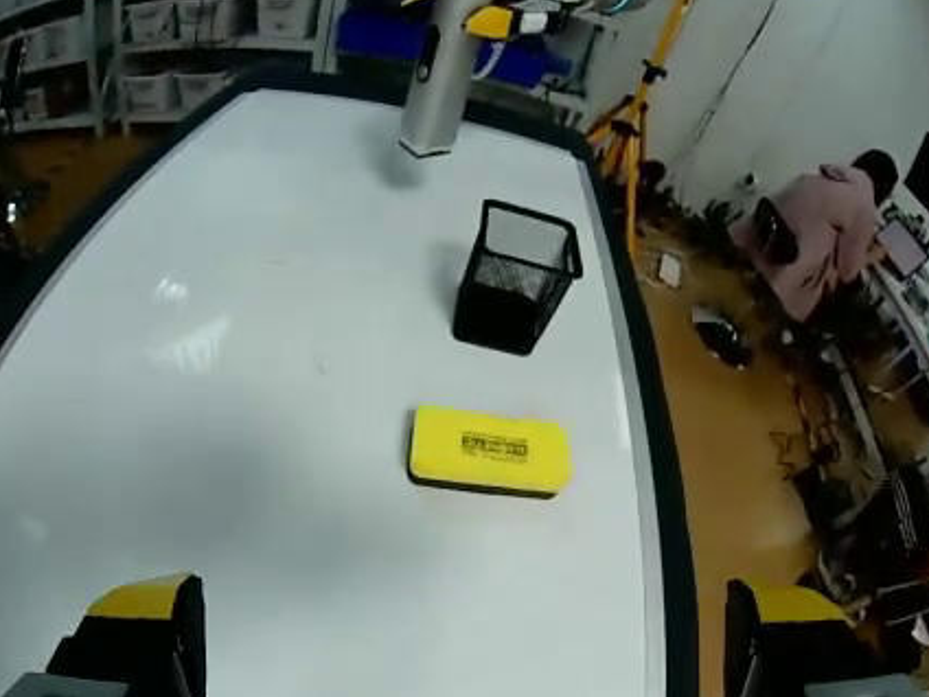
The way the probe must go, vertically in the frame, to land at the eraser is down.
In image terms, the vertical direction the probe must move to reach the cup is down.
